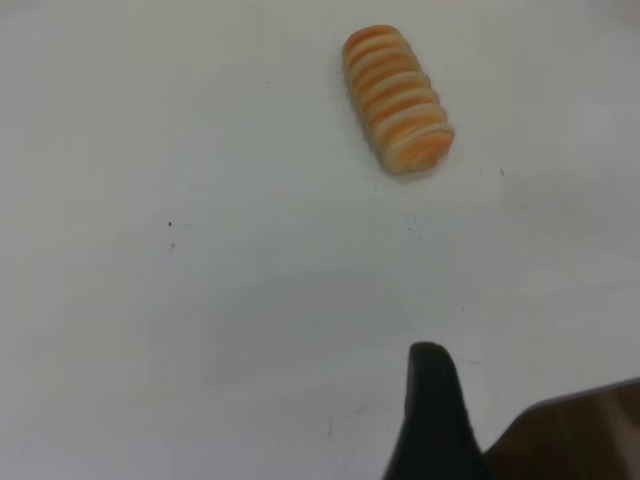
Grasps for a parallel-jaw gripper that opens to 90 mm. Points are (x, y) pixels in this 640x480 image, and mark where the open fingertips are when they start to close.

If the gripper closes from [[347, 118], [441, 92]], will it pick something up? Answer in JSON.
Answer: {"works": true}

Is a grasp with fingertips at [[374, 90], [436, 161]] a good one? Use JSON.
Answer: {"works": false, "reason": "too_narrow"}

